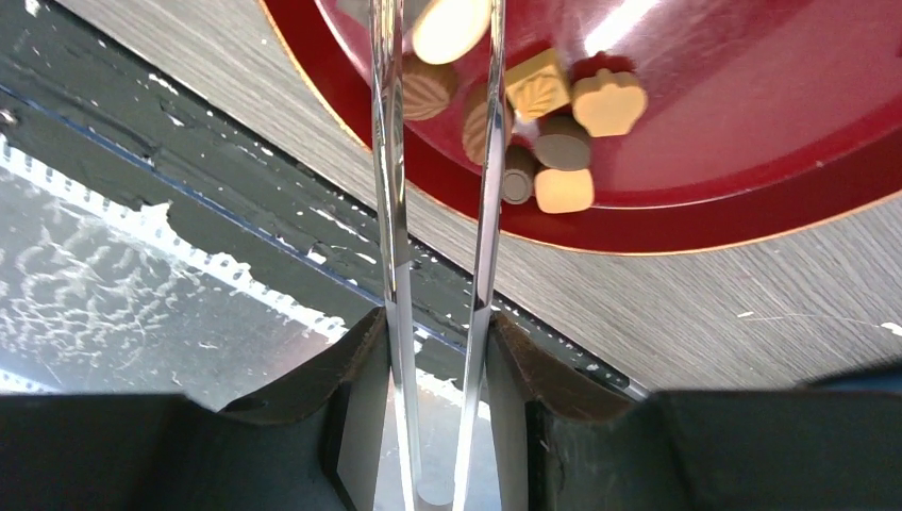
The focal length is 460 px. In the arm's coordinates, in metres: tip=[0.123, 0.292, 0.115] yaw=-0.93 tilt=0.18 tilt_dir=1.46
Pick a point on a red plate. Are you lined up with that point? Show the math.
Red plate: pixel (759, 151)
Going straight down, the gripper lands at: (466, 156)
Gap right in the picture ~ 0.134 m
Gap up in the picture ~ 0.010 m
Picture right, in the arm's axes = (cos(yaw), sin(yaw)) = (cos(-0.93), sin(-0.93)) = (0.598, -0.802)
Picture up, in the arm's axes = (-sin(yaw), cos(yaw)) = (0.802, 0.598)
Move = gap right * picture right + gap up * picture up = 0.134 * (0.598, -0.802) + 0.010 * (0.802, 0.598) = (0.088, -0.101) m
Goal = tip + move = (0.123, 0.292) + (0.088, -0.101) = (0.211, 0.191) m
Distance to move = sqrt(0.088**2 + (-0.101)**2) = 0.134 m
Lined up (within 0.02 m)? 0.134 >= 0.02, so no
